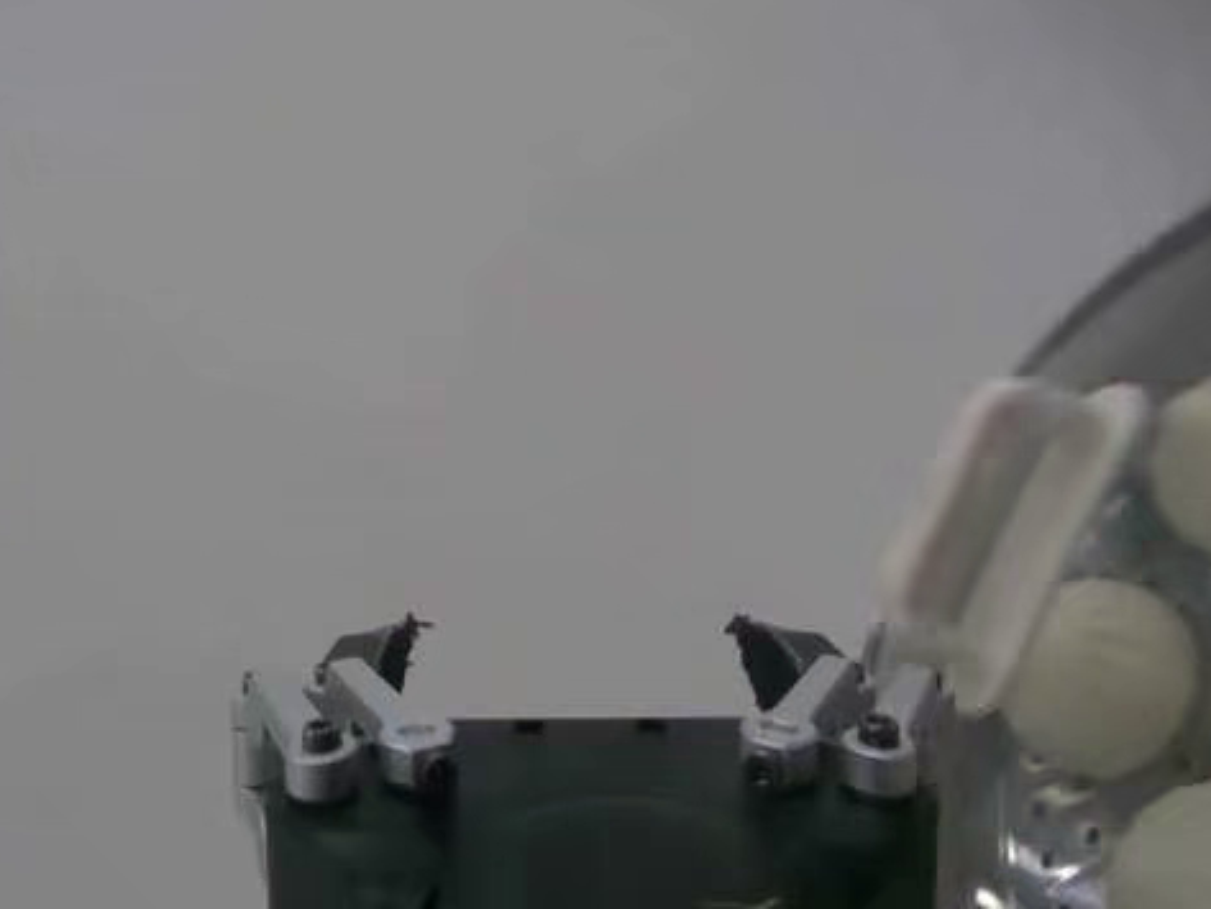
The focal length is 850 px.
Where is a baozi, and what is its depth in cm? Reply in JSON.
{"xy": [1102, 672], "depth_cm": 31.0}
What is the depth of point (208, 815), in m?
0.551
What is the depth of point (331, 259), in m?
0.613
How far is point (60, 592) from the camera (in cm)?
55.7
